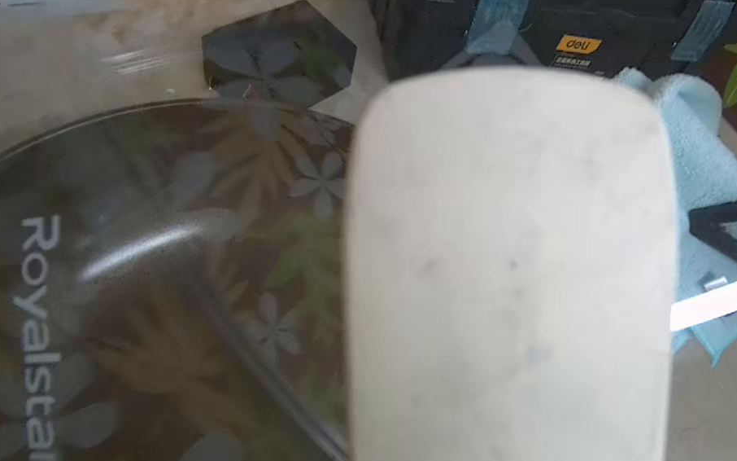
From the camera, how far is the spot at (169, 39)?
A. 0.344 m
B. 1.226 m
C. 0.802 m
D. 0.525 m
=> D
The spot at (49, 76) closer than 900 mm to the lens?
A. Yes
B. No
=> A
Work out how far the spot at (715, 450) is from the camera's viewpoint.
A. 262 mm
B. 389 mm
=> B
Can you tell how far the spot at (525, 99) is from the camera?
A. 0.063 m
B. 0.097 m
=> A
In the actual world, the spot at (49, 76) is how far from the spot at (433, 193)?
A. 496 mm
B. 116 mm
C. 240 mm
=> A
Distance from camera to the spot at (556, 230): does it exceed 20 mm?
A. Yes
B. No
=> A
